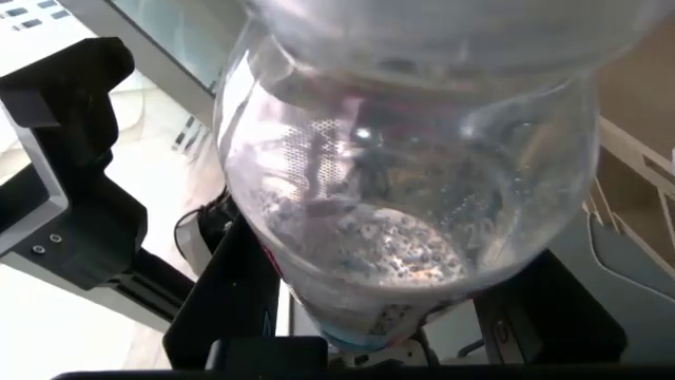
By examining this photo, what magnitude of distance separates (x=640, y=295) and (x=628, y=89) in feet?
2.217

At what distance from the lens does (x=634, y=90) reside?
1.992 ft

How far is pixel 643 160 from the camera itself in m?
0.525

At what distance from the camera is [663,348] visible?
2.848ft

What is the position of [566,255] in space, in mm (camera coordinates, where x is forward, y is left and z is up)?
(1144, -775, -229)

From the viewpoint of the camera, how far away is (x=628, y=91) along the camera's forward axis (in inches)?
24.17

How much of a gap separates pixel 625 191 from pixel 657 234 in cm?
13.5

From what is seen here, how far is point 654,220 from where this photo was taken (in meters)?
0.944

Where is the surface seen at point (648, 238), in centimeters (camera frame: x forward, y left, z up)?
(93.2, -85.4, -13.8)

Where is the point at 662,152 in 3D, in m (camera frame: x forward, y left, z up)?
(0.513, -0.491, 0.052)

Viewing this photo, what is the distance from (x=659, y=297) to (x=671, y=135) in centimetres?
67.4

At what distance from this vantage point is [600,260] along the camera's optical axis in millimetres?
1069

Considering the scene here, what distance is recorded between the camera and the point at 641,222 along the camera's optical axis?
0.961m

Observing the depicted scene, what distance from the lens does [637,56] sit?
2.112ft

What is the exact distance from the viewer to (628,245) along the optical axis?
103.3 cm
